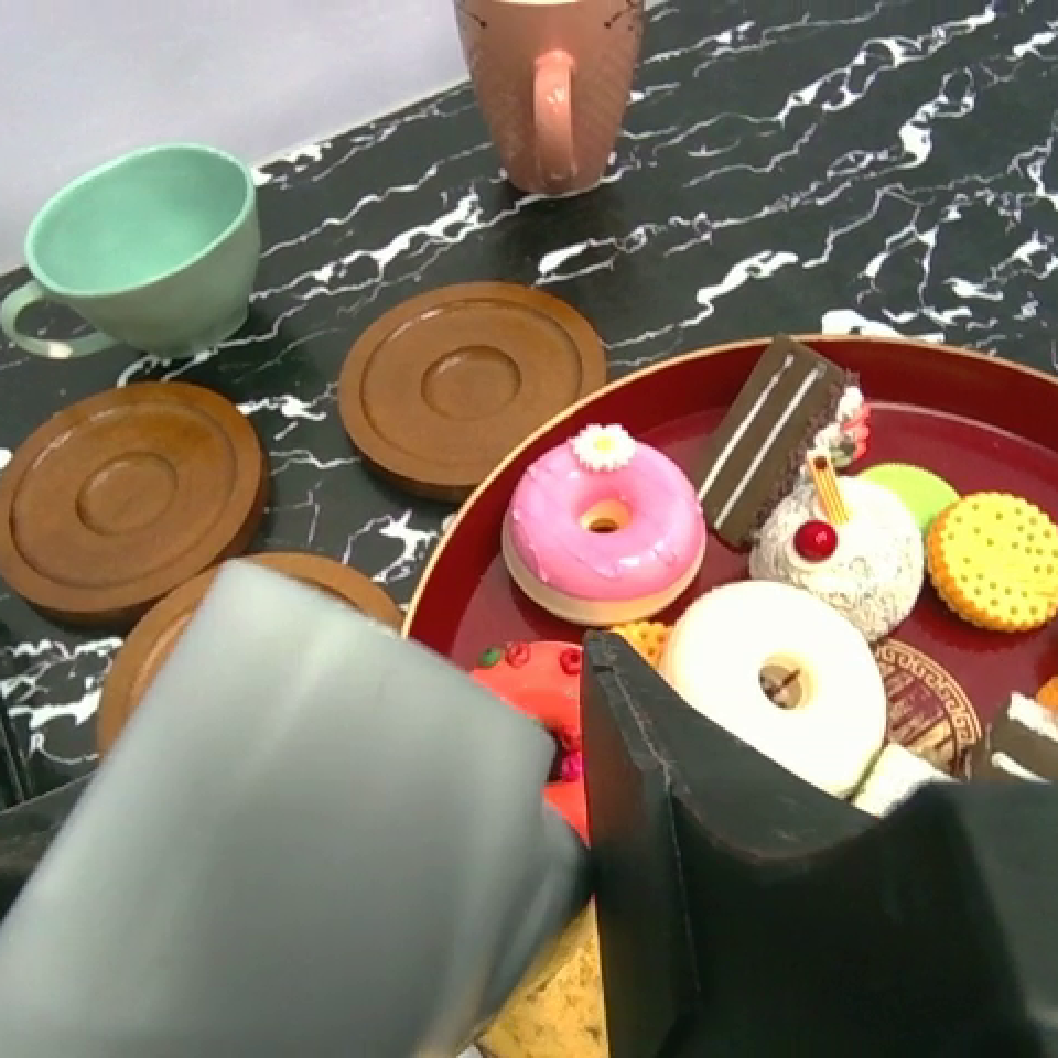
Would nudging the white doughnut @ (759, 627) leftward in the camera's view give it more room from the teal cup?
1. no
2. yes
1
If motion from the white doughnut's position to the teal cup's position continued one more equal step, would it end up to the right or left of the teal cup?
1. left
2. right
1
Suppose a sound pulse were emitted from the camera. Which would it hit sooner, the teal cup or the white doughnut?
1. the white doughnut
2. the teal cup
1
